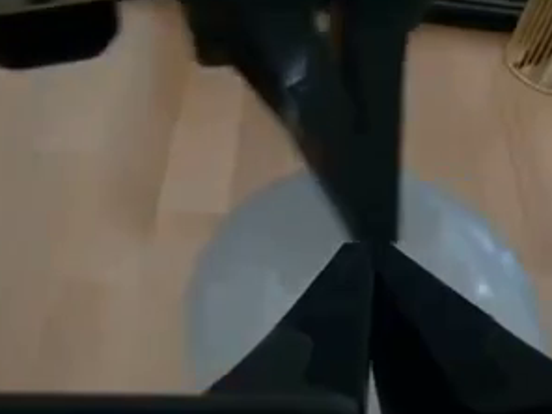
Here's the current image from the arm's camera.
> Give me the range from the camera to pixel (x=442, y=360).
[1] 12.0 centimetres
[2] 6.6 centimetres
2
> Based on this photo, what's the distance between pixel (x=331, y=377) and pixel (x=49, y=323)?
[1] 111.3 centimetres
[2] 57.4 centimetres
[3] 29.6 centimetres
3
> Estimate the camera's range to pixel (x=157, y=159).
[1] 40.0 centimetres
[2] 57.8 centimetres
1
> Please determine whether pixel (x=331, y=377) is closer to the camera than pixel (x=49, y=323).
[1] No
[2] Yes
2
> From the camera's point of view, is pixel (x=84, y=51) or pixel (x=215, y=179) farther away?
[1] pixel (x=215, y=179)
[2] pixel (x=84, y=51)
1
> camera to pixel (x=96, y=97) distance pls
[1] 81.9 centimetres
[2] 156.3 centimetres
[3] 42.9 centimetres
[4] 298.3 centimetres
3
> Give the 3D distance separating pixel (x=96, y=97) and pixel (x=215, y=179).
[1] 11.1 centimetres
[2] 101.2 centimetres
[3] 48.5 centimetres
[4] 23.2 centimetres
1
